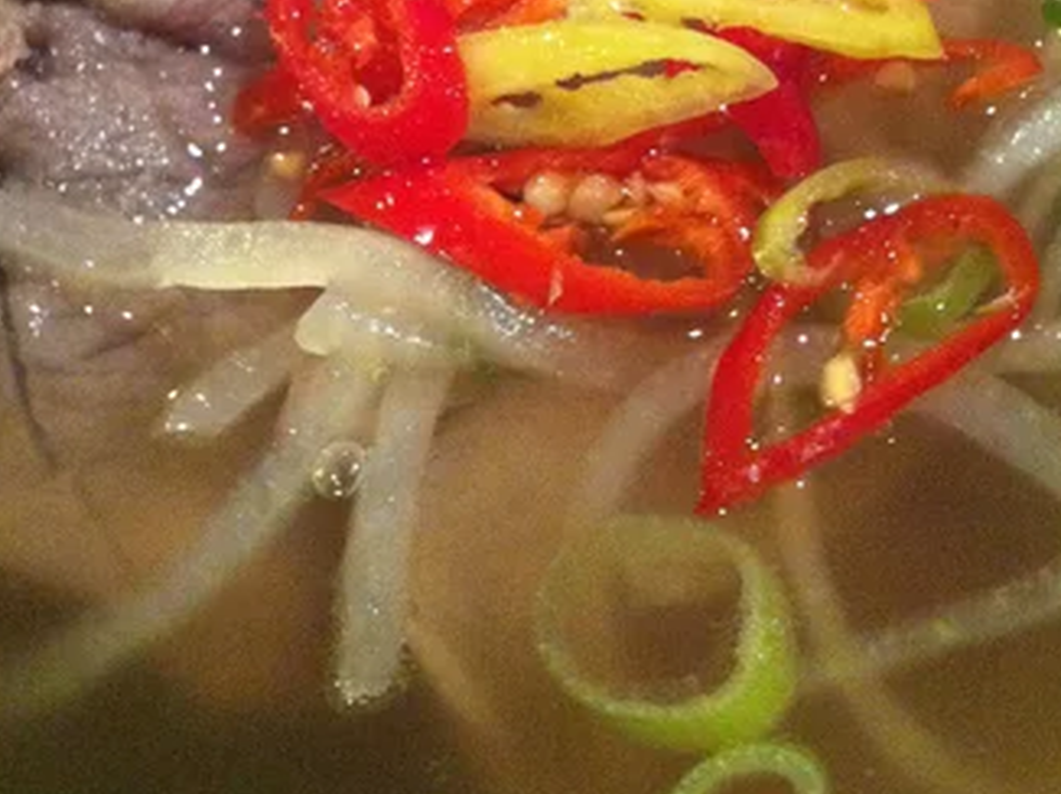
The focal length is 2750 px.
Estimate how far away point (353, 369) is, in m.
0.213
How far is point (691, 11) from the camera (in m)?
0.209
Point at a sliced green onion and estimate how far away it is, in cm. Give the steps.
Position in the image: (652, 587)
Opposite edges: (558, 561), (789, 701)
Span in the image = √((789 - 558)² + (701 - 561)²) = 270 px
True span ≈ 2.0 cm
Distance from the camera = focal length × true span / span in the image = 2750 × 2.0 / 270 = 20.4 cm
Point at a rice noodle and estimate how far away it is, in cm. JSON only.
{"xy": [268, 268], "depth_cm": 21.4}
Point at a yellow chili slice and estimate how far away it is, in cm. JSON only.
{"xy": [779, 11], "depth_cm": 20.9}
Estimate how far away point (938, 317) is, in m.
0.205
